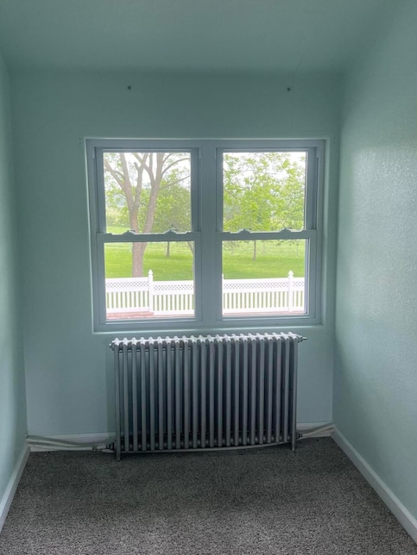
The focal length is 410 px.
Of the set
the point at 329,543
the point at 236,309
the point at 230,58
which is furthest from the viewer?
the point at 236,309

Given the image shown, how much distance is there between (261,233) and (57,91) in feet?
5.37

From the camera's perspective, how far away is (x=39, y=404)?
9.04 feet

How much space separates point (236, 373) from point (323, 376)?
727 mm

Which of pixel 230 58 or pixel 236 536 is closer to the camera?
pixel 236 536

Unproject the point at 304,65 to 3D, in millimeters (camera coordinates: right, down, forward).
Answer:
(614, -1366, 2626)

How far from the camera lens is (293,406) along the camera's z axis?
9.17 ft

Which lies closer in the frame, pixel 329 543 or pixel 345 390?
pixel 329 543

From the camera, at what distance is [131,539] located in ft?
6.59

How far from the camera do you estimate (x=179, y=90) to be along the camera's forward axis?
8.61 feet

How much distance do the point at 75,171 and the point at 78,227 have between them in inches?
14.1

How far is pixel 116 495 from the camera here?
2324 mm

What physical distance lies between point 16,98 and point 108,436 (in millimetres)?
2325

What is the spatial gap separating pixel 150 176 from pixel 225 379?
148 cm

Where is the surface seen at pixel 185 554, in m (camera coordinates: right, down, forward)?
(-0.11, 1.29, 1.92)

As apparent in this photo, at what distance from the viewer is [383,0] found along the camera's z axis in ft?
6.97

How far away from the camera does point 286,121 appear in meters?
2.75

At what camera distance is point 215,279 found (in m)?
2.92

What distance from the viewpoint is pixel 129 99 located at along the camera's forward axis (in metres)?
2.59

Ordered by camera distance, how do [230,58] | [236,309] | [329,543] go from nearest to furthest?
1. [329,543]
2. [230,58]
3. [236,309]

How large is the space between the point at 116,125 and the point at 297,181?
1.31 meters

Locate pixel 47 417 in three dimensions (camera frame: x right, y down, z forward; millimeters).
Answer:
(-1106, 962, 2769)

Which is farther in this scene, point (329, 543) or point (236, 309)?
point (236, 309)
